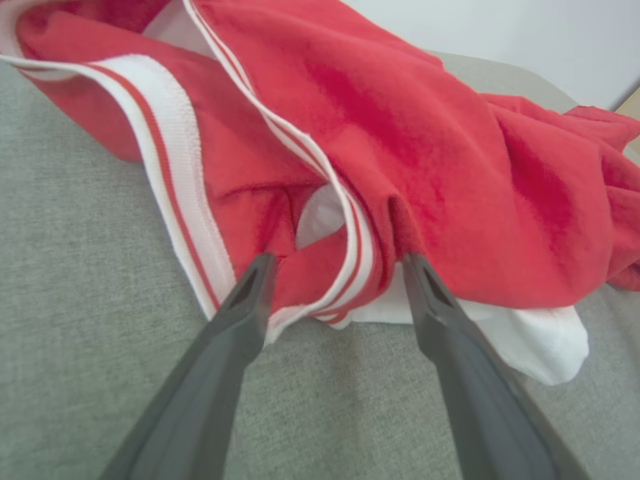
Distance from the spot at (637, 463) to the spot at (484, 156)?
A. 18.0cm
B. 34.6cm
A.
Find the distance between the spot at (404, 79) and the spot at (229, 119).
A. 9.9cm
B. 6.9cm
B.
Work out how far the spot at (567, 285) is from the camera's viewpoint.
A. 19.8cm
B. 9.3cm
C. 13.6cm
C.
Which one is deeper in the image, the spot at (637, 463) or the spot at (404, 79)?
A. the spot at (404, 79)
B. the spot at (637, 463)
B.
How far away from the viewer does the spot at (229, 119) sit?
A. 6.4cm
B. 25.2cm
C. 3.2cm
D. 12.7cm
D.
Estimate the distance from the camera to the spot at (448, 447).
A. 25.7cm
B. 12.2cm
B.
